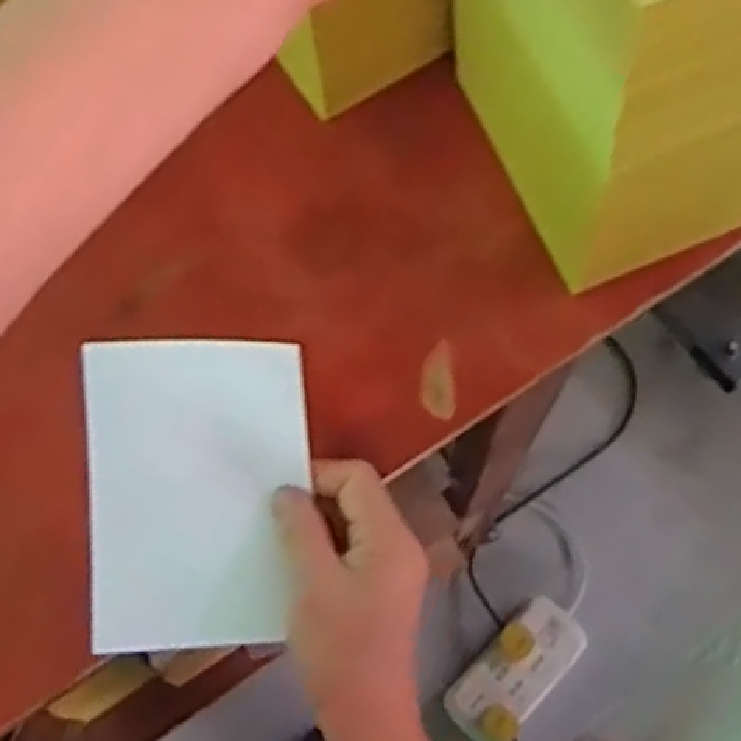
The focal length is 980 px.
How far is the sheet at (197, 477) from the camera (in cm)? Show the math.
Edges: (197, 338), (197, 649)
Actual size: about 14.9 cm
Apparent size = 649 - 338 = 311 px
Distance from the camera = focal length * actual size / apparent size = 980 * 14.9 / 311 = 47.0 cm
